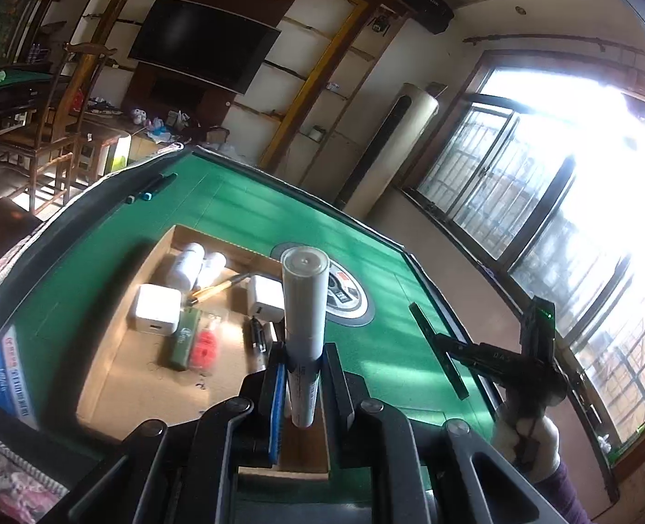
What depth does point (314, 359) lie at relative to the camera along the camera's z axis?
0.338 ft

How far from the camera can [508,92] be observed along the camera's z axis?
1.62 m

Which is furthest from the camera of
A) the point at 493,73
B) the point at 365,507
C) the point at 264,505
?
the point at 493,73

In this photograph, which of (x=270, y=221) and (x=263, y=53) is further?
(x=263, y=53)

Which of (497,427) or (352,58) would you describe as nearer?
(497,427)

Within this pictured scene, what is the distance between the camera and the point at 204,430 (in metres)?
0.06

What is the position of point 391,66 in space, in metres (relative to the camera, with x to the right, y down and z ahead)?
(0.651, -1.755, 2.042)

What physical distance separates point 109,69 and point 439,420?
10.926 feet

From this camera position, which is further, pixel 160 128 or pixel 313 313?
pixel 160 128

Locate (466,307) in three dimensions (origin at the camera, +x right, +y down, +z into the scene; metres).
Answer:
(0.816, 0.244, 1.436)

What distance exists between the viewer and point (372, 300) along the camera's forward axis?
58.2cm

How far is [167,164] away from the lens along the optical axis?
1.856 ft

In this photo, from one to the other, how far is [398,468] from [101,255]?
37.3 centimetres

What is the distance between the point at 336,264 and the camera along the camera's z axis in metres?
0.63

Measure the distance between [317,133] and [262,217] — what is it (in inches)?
80.14

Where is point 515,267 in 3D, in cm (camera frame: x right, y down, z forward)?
(111.1, 1.5, 135.2)

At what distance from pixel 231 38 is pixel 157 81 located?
0.79 m

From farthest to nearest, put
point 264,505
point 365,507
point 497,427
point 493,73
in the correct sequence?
point 493,73
point 497,427
point 365,507
point 264,505

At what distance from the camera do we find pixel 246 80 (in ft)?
6.55

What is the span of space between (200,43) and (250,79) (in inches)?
23.29

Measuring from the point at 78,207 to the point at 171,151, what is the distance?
0.40 meters

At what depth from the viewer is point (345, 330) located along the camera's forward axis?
0.45 m

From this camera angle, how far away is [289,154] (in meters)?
2.45
